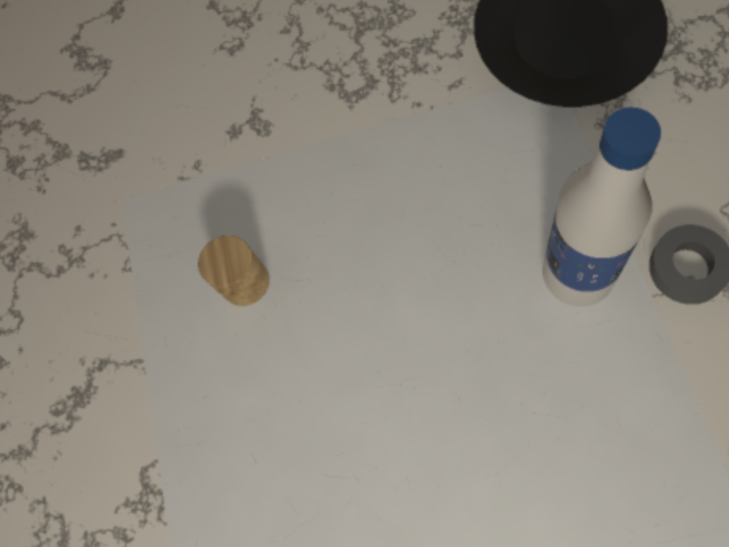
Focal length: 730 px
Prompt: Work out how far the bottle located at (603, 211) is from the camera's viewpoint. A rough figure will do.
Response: 0.44m

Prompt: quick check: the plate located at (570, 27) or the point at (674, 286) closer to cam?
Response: the point at (674, 286)

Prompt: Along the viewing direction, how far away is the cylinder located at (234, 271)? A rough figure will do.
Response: 0.58m

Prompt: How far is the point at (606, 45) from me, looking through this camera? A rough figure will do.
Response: 0.66m

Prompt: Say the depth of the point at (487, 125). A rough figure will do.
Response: 0.65m

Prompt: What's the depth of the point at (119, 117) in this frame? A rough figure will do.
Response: 0.71m

